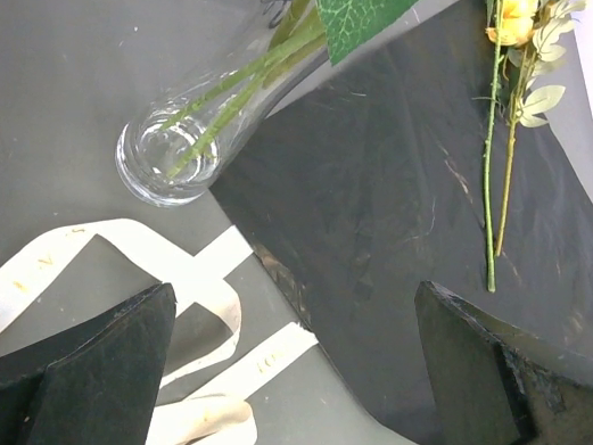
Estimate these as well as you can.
distance from camera to the cream ribbon at column 182, row 418: 11.0 in
the spot at pixel column 331, row 46-the spot at pixel column 2, row 72 closer to camera: the spot at pixel column 331, row 46
deeper object, the spot at pixel column 54, row 98 vs the spot at pixel column 553, row 56: the spot at pixel column 553, row 56
front-most of the spot at pixel column 525, row 340, the spot at pixel column 475, row 17: the spot at pixel column 525, row 340
